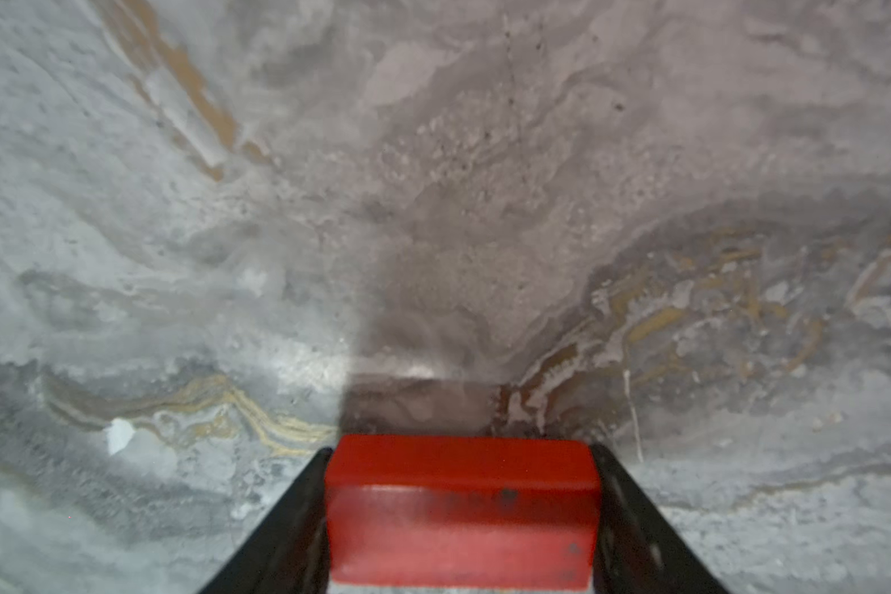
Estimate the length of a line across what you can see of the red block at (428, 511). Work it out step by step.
Physical span ≈ 5.8 cm
Endpoints: (326, 509), (598, 516)
Span in the image = √((598 - 326)² + (516 - 509)²) = 272 px
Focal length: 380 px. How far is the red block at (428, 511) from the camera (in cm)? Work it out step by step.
Depth = focal length × physical span / span in the image = 380 × 5.8 / 272 = 8.1 cm
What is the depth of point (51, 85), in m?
0.077
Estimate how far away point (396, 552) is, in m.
0.084
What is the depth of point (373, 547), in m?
0.084
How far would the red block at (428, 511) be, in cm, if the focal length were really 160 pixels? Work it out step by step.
Depth = focal length × physical span / span in the image = 160 × 5.8 / 272 = 3.4 cm
